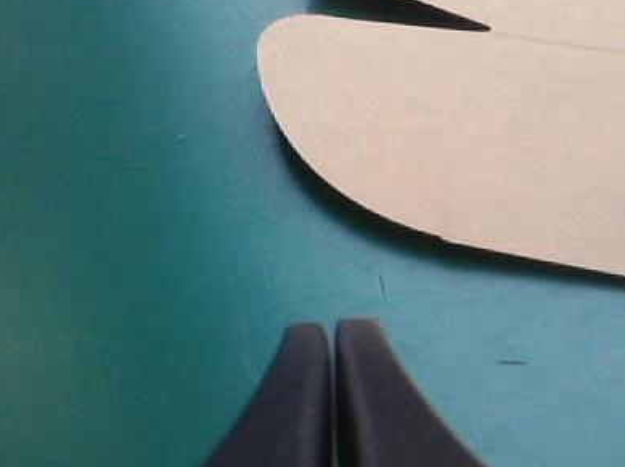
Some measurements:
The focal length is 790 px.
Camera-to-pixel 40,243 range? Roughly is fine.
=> About 31 cm
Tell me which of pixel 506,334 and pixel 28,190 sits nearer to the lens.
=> Pixel 506,334
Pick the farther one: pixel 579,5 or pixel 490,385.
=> Pixel 579,5
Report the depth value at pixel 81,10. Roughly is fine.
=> About 37 cm
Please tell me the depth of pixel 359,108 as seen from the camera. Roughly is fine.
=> About 33 cm
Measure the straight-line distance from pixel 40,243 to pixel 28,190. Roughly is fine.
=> About 3 cm
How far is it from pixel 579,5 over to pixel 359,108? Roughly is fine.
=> About 11 cm
